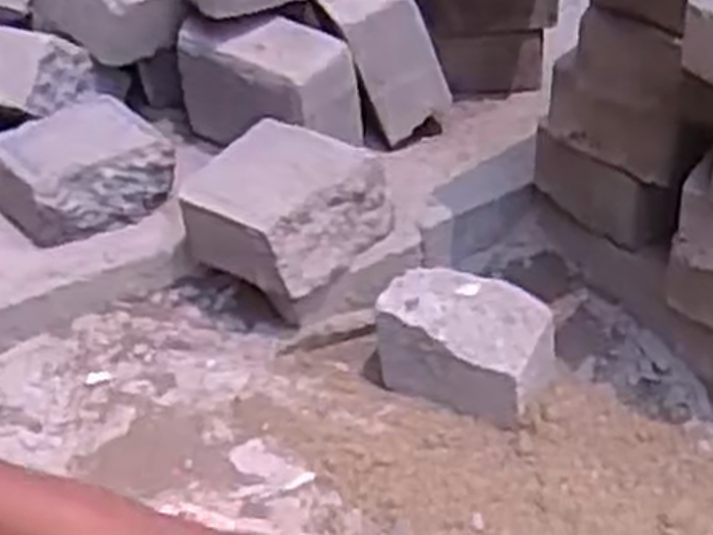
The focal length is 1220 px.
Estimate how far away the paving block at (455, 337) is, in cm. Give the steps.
Endpoints: (376, 349), (554, 348)
Real span ≈ 12.2 cm
Apparent span = √((554 − 376)² + (349 − 348)²) = 178 px
Depth = focal length × real span ÷ apparent span = 1220 × 12.2 ÷ 178 = 83.6 cm
